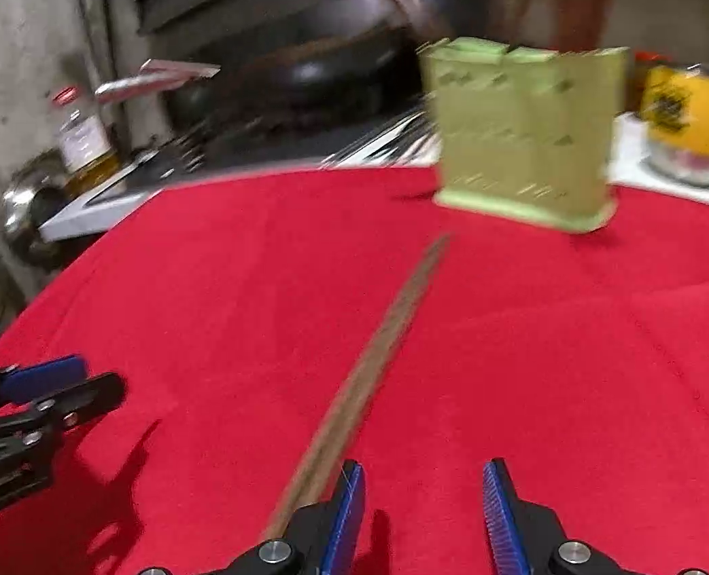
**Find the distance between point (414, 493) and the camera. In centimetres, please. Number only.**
14.4

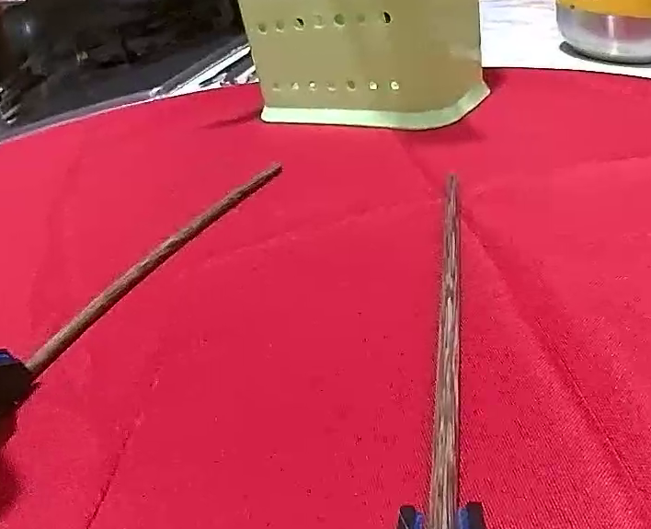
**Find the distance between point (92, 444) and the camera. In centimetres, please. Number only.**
17.4

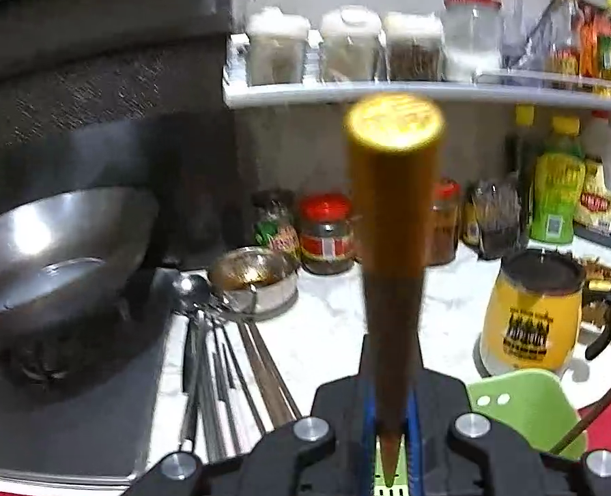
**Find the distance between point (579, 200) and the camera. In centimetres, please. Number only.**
67.8

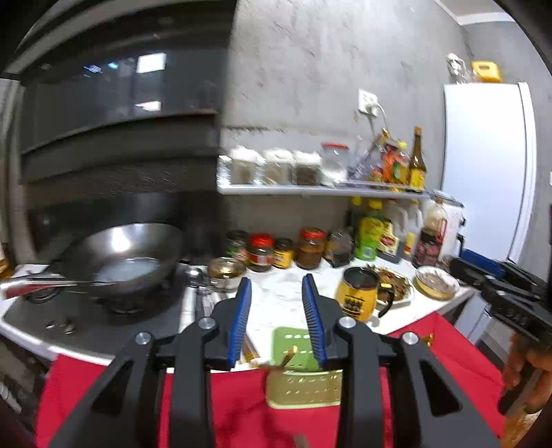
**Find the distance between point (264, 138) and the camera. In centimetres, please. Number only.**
62.3

